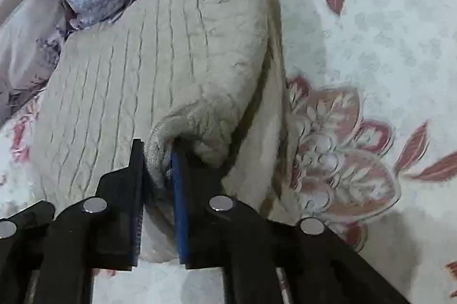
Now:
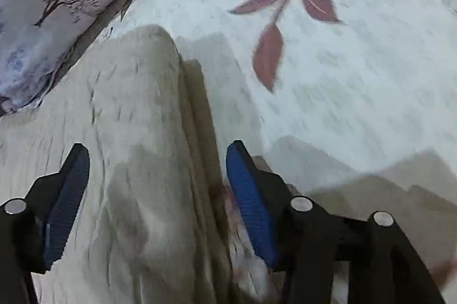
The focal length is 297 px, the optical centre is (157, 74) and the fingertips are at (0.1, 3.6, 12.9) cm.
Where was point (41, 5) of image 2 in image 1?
out of view
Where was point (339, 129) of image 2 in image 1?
[384, 43]
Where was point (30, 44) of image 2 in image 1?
out of view
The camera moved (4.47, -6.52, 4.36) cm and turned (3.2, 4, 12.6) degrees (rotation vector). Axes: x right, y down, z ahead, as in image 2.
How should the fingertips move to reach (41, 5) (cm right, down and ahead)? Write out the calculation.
In image 1: out of view, so can't triangulate
Depth by eye ≈ 25.2 cm
Right of the camera ≈ -10.6 cm
Down from the camera ≈ -6.4 cm
From the fingertips = (right, down, depth) − fingertips = (-10.6, -6.4, 25.2) − (0.1, 3.6, 12.9) = (-10.7, -10.0, 12.3) cm
Between the fingers? no
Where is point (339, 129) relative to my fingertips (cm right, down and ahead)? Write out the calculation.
In image 1: (384, 43)
Lens distortion: too large to triangulate
Depth by eye ≈ 11.2 cm
Right of the camera ≈ 8.1 cm
Down from the camera ≈ 2.4 cm
From the fingertips = (right, down, depth) − fingertips = (8.1, 2.4, 11.2) − (0.1, 3.6, 12.9) = (8.0, -1.2, -1.7) cm
Between the fingers? no
